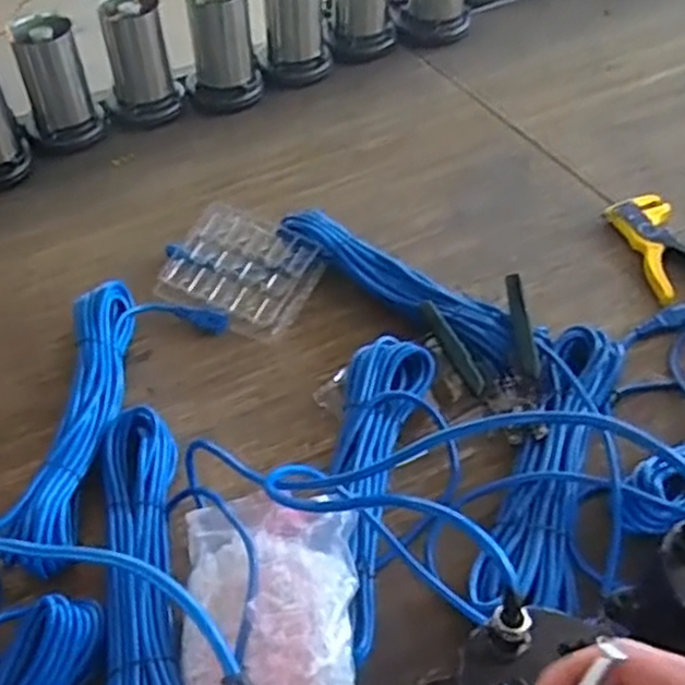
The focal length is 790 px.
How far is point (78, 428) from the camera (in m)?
0.781
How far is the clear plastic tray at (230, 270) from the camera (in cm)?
93.6
